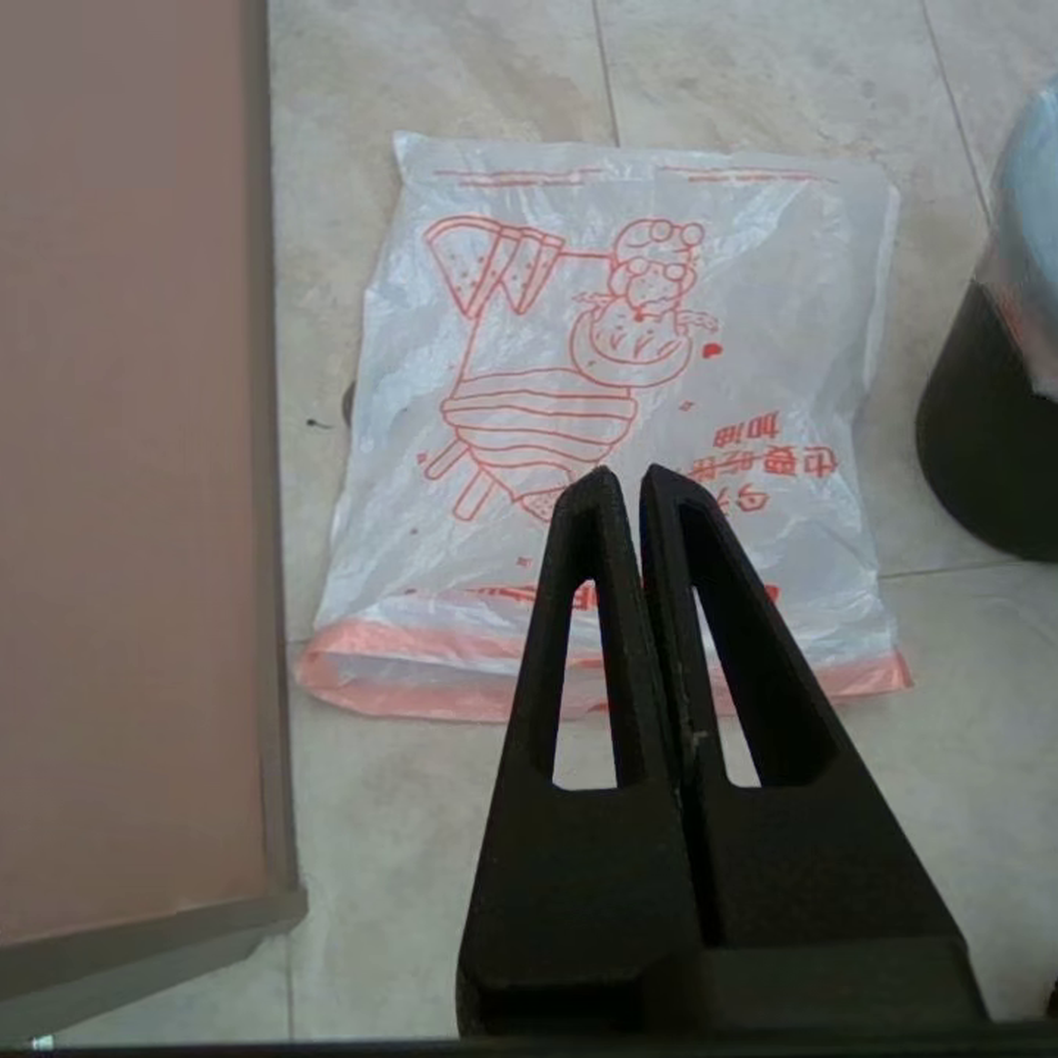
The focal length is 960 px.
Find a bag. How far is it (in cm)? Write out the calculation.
Pixel: (628, 296)
Opposite edges: (352, 421), (850, 450)
Size in the image = √((850 - 352)² + (450 - 421)²) = 499 px
Real size ≈ 35.5 cm
Depth = focal length · real size / size in the image = 960 · 35.5 / 499 = 68.3 cm
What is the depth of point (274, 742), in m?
0.588
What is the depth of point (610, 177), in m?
0.769
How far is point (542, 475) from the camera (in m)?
0.691
